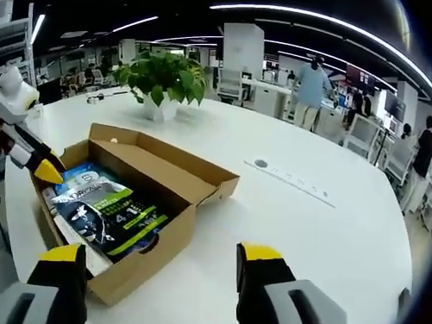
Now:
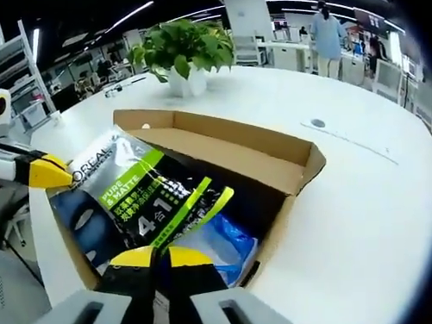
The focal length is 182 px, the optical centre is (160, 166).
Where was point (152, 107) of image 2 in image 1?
[123, 125]
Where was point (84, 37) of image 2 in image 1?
[83, 34]
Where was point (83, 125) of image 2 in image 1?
[61, 123]
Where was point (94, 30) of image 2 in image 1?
[94, 30]
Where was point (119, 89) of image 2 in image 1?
[101, 97]
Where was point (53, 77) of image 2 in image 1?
[42, 65]
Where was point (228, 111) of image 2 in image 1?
[185, 140]
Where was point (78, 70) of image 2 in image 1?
[67, 64]
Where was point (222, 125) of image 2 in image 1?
[172, 151]
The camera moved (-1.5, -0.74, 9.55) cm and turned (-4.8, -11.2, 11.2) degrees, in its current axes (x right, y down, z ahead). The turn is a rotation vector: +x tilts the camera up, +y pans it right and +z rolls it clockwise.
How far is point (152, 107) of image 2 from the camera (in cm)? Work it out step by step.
In image 1: (123, 125)
Lens distortion: small
Without the rotation = (123, 125) rotated by (4.8, 11.2, -11.2) degrees = (150, 114)
Shift in y = 114 - 107 = 7 px, too small to triangulate
Depth by eye ≈ 64.2 cm
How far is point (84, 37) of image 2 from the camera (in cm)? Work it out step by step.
In image 1: (83, 34)
Lens distortion: too large to triangulate
Depth by eye ≈ 446.4 cm
